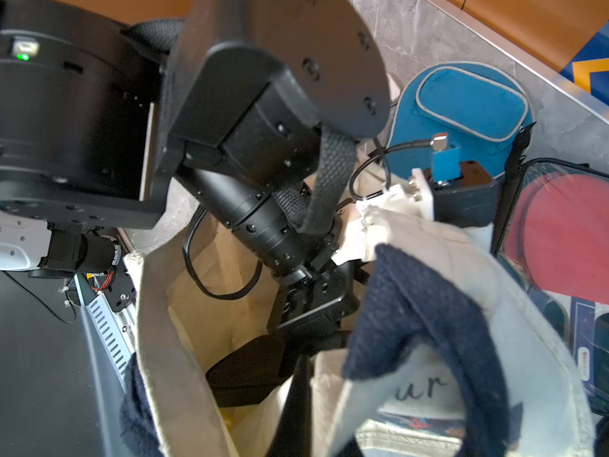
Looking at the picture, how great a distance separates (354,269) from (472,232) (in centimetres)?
7.0

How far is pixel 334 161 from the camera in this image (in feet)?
0.297

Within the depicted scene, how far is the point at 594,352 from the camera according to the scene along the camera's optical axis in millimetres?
305

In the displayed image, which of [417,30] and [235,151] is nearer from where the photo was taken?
[235,151]

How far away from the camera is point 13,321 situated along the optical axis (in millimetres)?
526

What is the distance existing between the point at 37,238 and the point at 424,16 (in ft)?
2.330

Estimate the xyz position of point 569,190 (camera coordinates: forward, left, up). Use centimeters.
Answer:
(33.0, -35.9, 4.8)

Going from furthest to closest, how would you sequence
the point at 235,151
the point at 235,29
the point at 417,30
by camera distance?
the point at 417,30 > the point at 235,151 > the point at 235,29

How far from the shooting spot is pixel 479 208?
0.442 ft

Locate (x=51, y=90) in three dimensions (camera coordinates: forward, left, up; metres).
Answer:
(0.098, 0.094, 0.048)

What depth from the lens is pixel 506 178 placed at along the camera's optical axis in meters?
0.355

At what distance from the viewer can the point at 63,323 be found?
499 mm

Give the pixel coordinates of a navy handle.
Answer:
(423, 301)

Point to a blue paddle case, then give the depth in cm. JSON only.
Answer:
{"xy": [467, 107], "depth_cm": 36.4}

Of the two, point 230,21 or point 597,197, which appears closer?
point 230,21

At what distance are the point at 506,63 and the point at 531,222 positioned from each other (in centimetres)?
26.7

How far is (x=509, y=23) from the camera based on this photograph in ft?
1.403

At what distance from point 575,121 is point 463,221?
430 mm

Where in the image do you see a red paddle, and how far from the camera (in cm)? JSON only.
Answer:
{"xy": [581, 258], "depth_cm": 31.8}

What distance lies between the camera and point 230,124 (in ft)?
0.321
